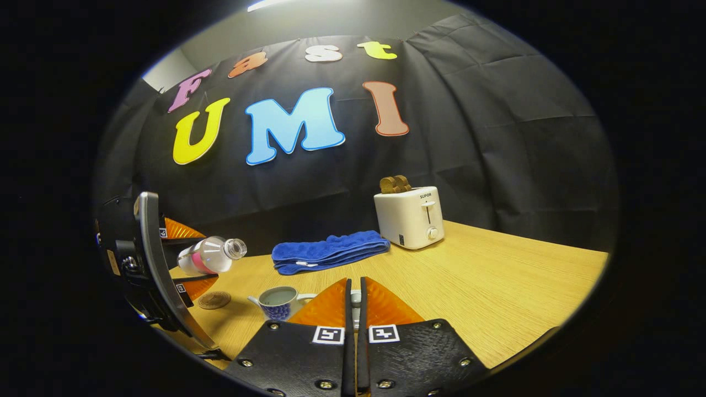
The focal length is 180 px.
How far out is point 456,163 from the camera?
2.015 ft

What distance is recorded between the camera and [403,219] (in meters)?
0.420

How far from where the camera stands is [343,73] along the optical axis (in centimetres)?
62.6

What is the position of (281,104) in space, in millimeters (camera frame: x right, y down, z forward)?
(-300, -460, 574)

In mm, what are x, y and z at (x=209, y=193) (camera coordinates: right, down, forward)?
(-570, -46, 523)

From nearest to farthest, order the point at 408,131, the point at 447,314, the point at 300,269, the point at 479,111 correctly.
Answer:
the point at 447,314
the point at 300,269
the point at 479,111
the point at 408,131

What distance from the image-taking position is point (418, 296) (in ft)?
0.716

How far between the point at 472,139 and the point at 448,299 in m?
0.643

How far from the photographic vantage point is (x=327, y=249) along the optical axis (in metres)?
0.475

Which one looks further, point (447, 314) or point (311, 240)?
point (311, 240)

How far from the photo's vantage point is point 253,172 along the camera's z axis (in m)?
0.559

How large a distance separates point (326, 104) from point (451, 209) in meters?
0.706

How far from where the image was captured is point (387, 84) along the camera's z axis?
66.0cm

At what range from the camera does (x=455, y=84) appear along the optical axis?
507 mm

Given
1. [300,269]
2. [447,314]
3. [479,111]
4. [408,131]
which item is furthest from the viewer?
[408,131]

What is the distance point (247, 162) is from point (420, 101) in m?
0.814

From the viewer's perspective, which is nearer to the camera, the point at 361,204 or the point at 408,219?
the point at 408,219

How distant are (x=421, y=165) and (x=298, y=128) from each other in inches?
20.42

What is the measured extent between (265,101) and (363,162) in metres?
0.522

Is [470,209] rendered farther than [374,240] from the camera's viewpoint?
Yes

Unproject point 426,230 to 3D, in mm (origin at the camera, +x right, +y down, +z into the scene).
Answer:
(177, 76, 403)

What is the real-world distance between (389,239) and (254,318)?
43.5cm

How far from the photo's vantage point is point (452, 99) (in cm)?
55.0
